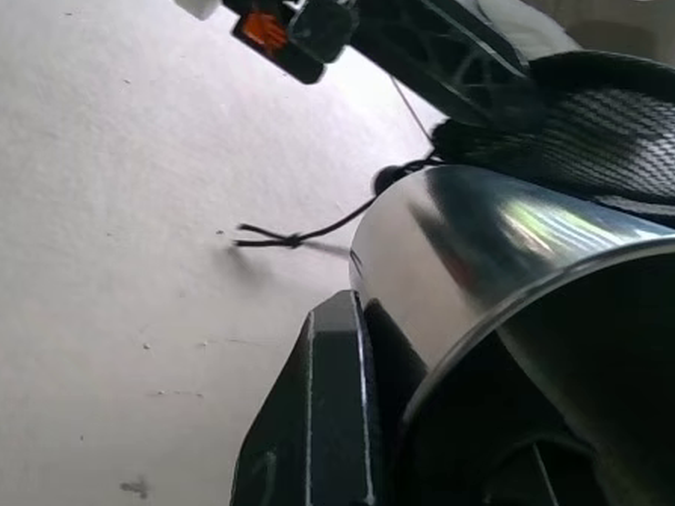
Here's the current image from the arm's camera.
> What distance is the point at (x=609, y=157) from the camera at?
approximately 18.1 cm
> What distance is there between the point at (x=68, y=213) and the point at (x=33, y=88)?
approximately 7.2 cm
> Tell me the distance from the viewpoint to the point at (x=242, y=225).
approximately 25.4 cm
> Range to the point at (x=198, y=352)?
approximately 20.6 cm
